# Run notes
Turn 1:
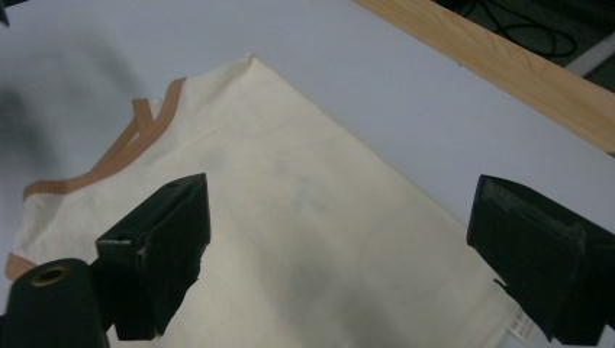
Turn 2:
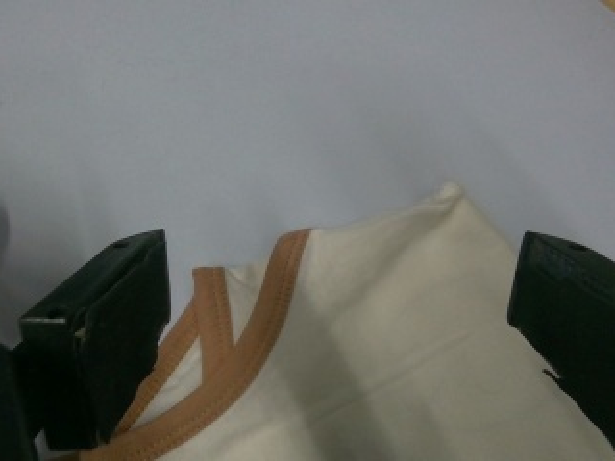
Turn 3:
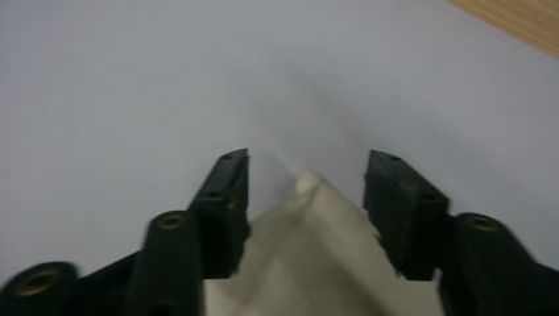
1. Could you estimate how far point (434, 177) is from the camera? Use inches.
The camera sees point (434, 177) at a depth of 4.9 inches.
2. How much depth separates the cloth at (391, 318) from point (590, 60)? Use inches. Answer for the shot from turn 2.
Point (590, 60) is farther from the camera than the cloth at (391, 318) by 2.2 inches.
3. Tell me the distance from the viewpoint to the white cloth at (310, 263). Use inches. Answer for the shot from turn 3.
The distance between the lens and the white cloth at (310, 263) is 4.1 inches.
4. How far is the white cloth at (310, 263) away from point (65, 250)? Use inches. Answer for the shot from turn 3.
The white cloth at (310, 263) and point (65, 250) are 4.2 inches apart.
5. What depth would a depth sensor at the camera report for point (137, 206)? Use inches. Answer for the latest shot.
The camera depth at point (137, 206) is 5.2 inches.
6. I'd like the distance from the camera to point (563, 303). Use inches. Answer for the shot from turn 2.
Point (563, 303) sits 3.1 inches from the camera.
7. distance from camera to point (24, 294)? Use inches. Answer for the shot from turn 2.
The camera's distance to point (24, 294) comes out to 6.6 inches.
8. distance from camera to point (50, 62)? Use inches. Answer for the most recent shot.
Point (50, 62) sits 7.0 inches from the camera.
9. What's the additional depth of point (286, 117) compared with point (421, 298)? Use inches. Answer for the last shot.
From the viewpoint, point (286, 117) is farther than point (421, 298) by approximately 2.4 inches.
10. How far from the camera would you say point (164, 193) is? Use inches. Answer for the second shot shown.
Point (164, 193) is at a depth of 7.4 inches.
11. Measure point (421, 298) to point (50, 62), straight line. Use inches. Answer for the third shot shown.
Point (421, 298) and point (50, 62) sit about 9.1 inches from each other.
